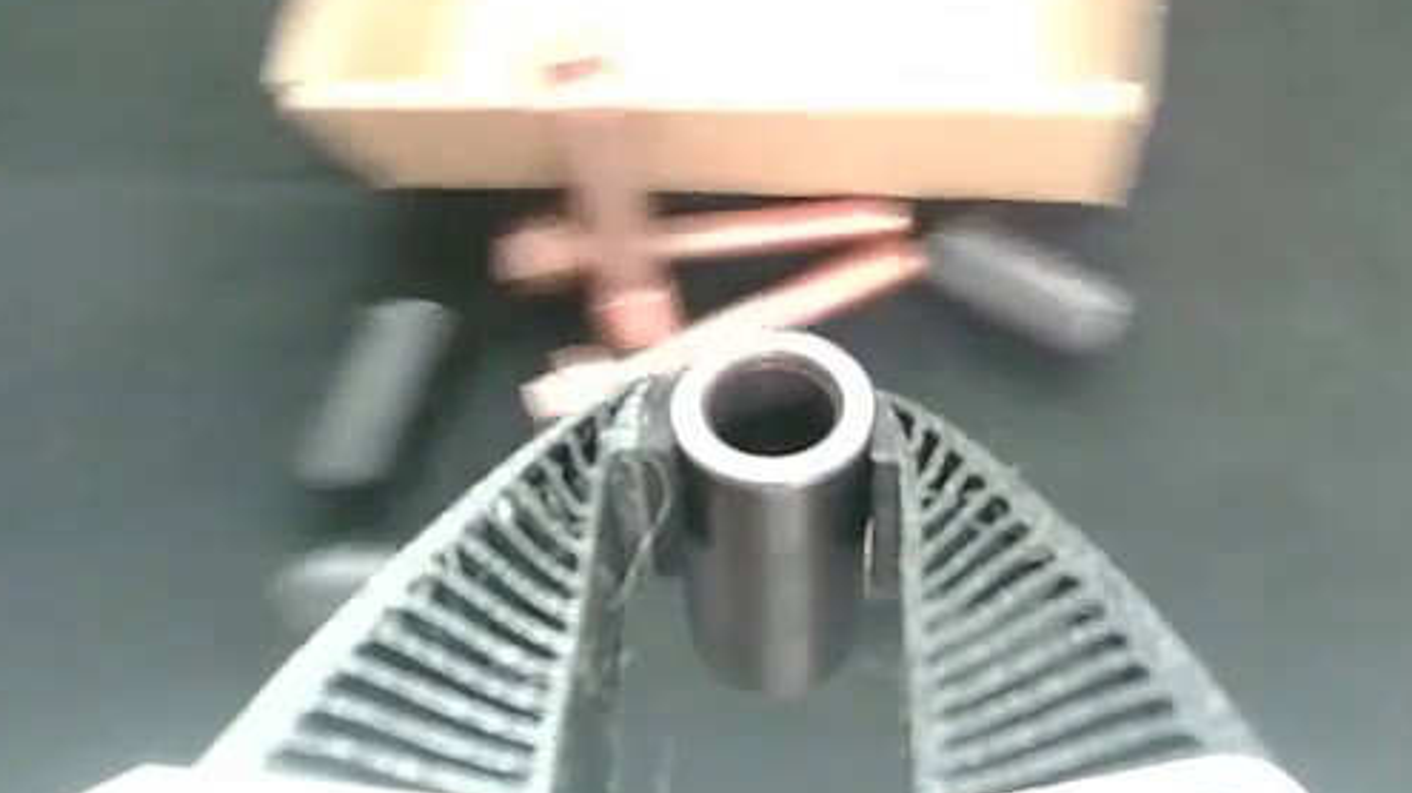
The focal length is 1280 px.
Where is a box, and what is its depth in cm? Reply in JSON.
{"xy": [720, 135], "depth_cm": 23.9}
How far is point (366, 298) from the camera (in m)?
0.271
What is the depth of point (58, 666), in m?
0.249
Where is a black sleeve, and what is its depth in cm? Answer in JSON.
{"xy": [774, 534], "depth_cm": 12.1}
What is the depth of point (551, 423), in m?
0.255
